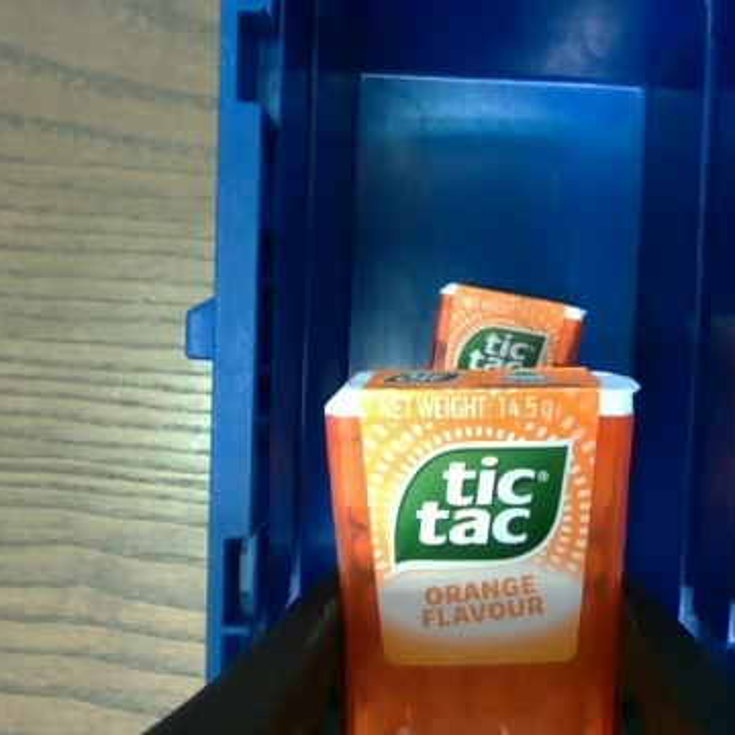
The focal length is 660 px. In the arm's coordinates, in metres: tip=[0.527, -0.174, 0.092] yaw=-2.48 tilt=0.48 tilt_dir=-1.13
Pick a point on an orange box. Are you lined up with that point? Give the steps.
Orange box: pixel (482, 542)
Spot straight below the gripper: (470, 614)
Offset right in the image ≈ 0.000 m
Offset up in the image ≈ 0.015 m
Image right, in the arm's axes = (cos(yaw), sin(yaw)) = (cos(-2.48), sin(-2.48)) = (-0.789, -0.614)
Image up, in the arm's axes = (-sin(yaw), cos(yaw)) = (0.614, -0.789)
Move = offset right × image right + offset up × image up = 0.000 × (-0.789, -0.614) + 0.015 × (0.614, -0.789) = (0.009, -0.012) m
Goal = tip + move = (0.527, -0.174) + (0.009, -0.012) = (0.536, -0.186) m
Distance to move = √(0.009² + (-0.012)²) = 0.015 m
Lined up (within 0.02 m)? 0.015 < 0.02, so yes
